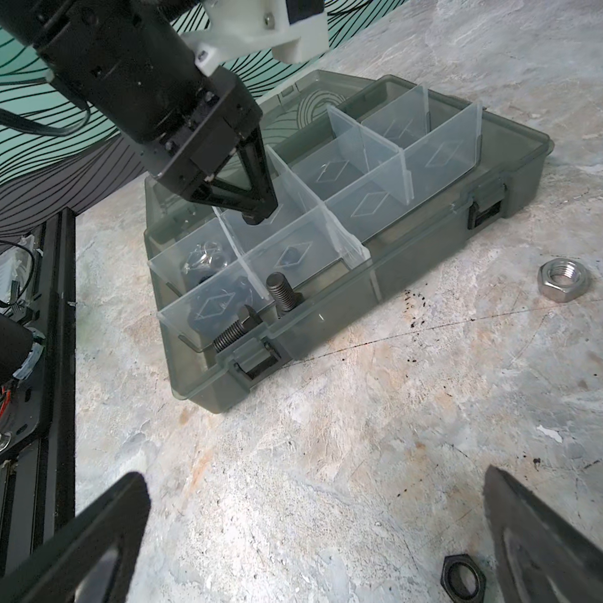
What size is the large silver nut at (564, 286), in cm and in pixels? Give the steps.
Physical size ≈ 2.7 cm
Endpoints: (564, 258), (564, 302)
Apparent size = 302 − 258 = 44 px
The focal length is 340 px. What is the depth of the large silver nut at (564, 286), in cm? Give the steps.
Depth = focal length × physical size ÷ apparent size = 340 × 2.7 ÷ 44 = 20.9 cm
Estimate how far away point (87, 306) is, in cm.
38.6
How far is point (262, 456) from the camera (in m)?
0.222
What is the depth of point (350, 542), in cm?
18.1
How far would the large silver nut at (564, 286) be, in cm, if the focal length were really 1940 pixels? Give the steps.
Depth = focal length × physical size ÷ apparent size = 1940 × 2.7 ÷ 44 = 119.0 cm
